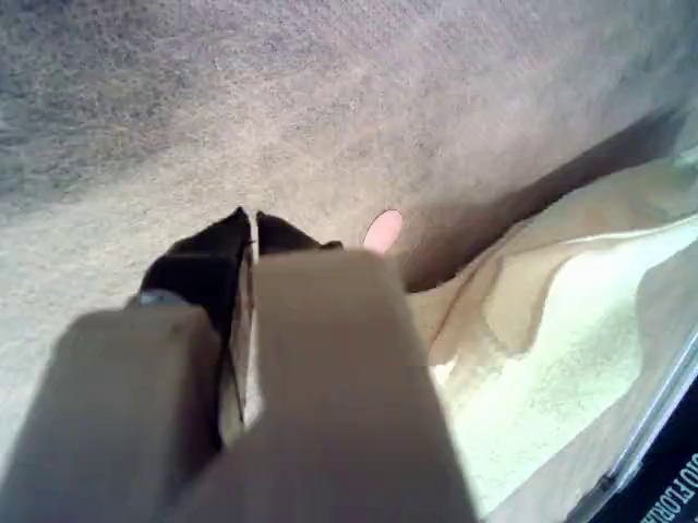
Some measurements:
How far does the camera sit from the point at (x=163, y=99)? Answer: Approx. 7.7 centimetres.
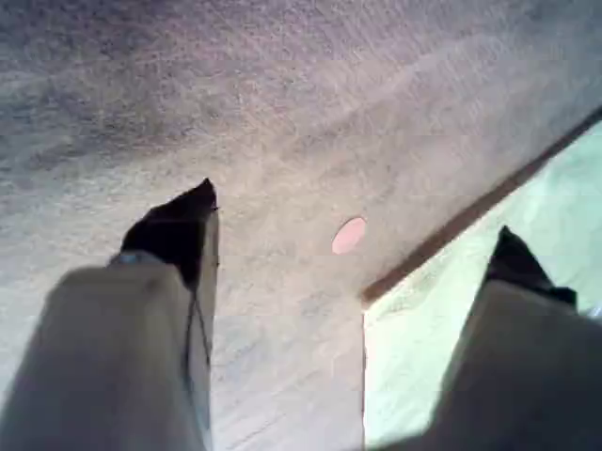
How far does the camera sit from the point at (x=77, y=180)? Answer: Approx. 7.5 centimetres.
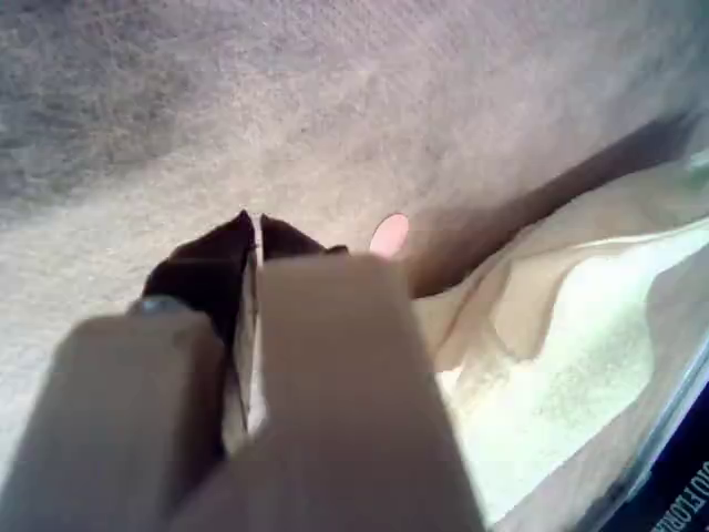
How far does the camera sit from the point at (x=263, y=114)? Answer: Approx. 8.8 centimetres.
